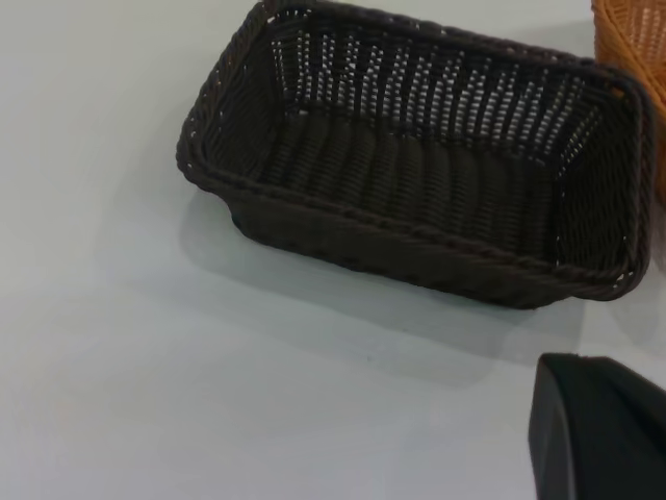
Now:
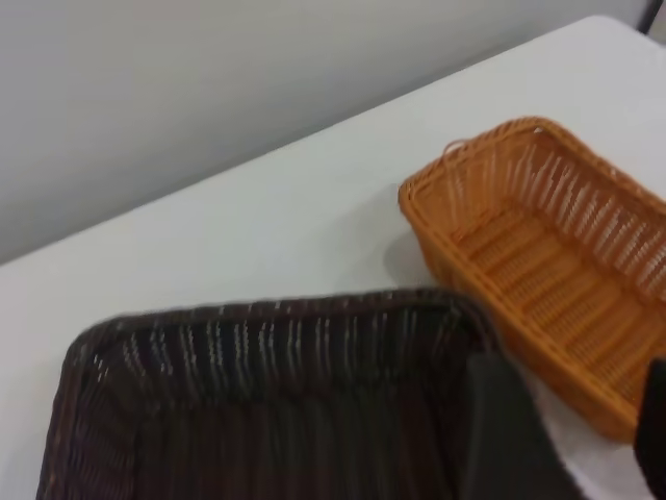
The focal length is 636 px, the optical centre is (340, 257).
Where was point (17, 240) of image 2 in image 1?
out of view
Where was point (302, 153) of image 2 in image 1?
out of view
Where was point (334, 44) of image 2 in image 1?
out of view
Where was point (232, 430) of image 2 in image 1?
[345, 152]
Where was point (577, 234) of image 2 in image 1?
out of view
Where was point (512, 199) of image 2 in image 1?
out of view
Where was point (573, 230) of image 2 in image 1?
out of view
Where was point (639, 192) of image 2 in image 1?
out of view
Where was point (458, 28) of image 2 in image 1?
out of view
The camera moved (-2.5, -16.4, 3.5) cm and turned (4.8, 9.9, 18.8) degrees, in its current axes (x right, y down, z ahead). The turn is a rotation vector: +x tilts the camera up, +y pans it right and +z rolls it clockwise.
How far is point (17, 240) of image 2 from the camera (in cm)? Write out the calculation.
Match in image 1: out of view, so can't triangulate
Estimated depth ≈ 65.1 cm
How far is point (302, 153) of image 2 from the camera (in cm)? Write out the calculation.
Match in image 1: out of view, so can't triangulate
Estimated depth ≈ 74.9 cm
